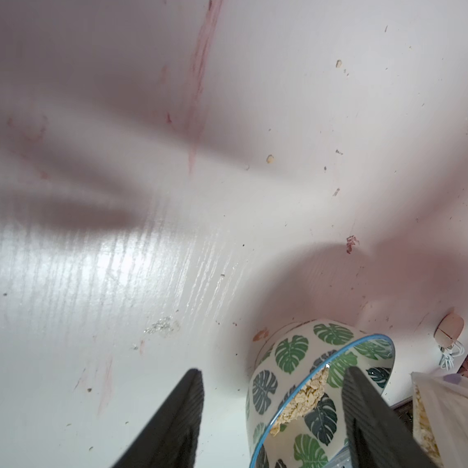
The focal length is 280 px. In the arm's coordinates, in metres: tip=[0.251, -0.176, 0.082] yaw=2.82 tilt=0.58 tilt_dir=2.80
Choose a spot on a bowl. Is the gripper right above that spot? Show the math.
Bowl: pixel (315, 344)
Going straight down, the gripper lands at: (200, 270)
Gap right in the picture ≈ 0.048 m
Gap up in the picture ≈ -0.043 m
Picture right, in the arm's axes = (cos(yaw), sin(yaw)) = (cos(2.82), sin(2.82)) = (-0.949, 0.316)
Picture up, in the arm's axes = (-sin(yaw), cos(yaw)) = (-0.316, -0.949)
Move = gap right · picture right + gap up · picture up = 0.048 · (-0.949, 0.316) + (-0.043) · (-0.316, -0.949) = (-0.032, 0.056) m
Goal = tip + move = (0.251, -0.176) + (-0.032, 0.056) = (0.219, -0.120) m
Distance to move = √((-0.032)² + 0.056²) = 0.064 m
Lined up (within 0.02 m)? 0.064 ≥ 0.02, so no
